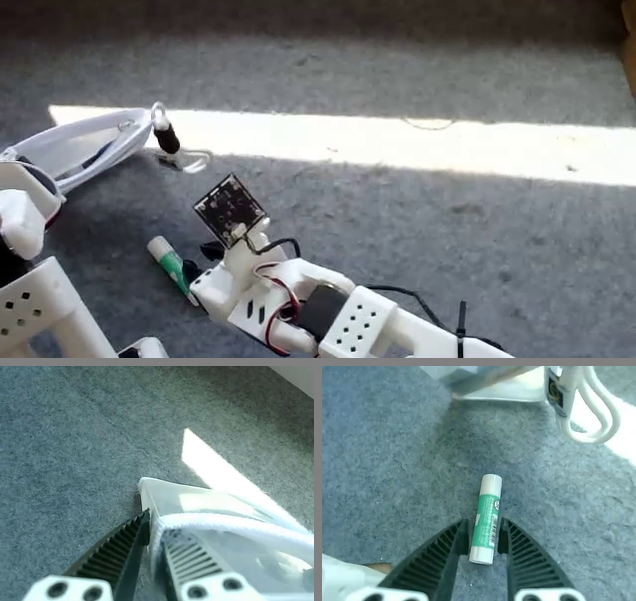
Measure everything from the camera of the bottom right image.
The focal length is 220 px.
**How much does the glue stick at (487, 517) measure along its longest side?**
8.1 centimeters

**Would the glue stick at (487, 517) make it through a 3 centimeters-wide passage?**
yep

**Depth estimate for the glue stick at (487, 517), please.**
19.3 centimeters

